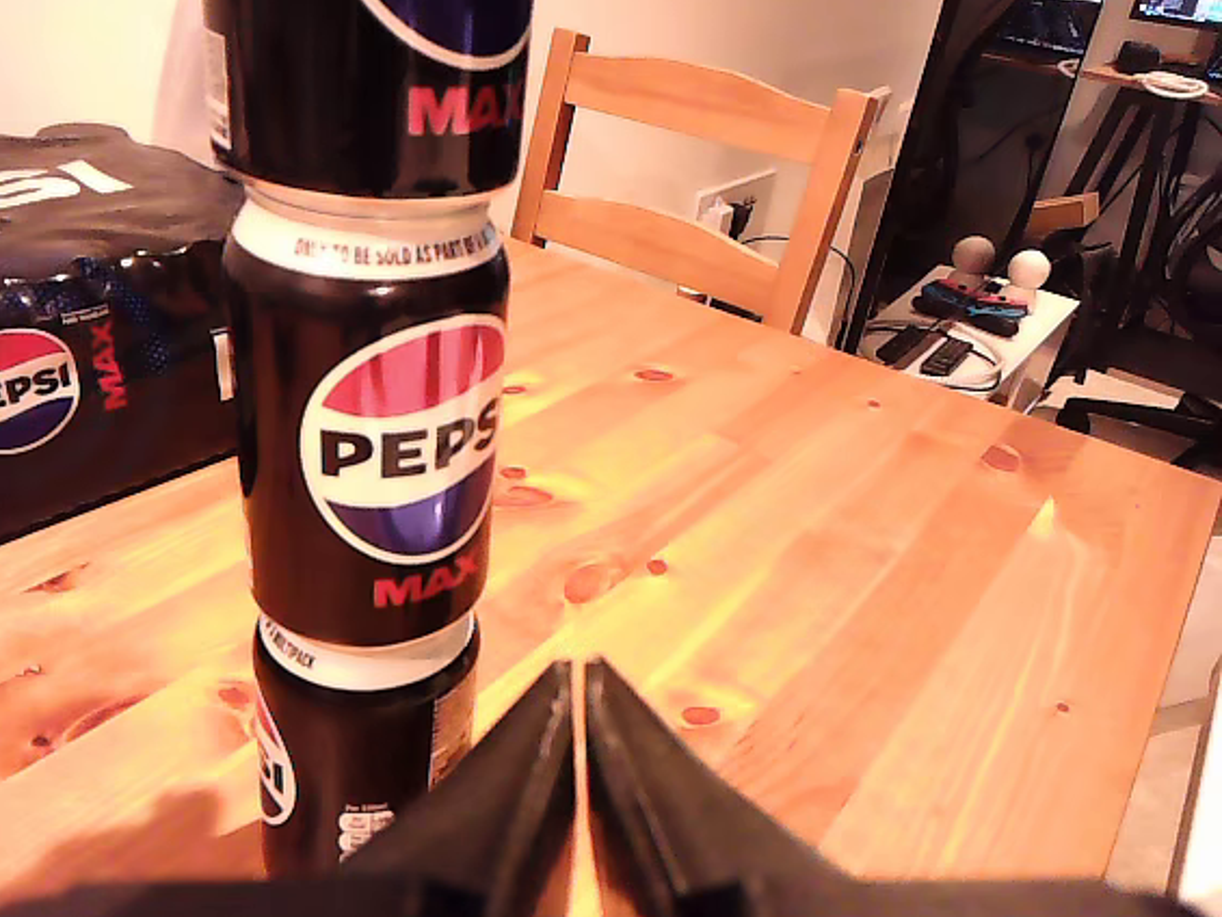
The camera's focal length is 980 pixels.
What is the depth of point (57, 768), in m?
0.353
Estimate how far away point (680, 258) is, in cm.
93.9
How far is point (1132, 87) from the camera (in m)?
2.564
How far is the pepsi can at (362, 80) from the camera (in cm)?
19.1
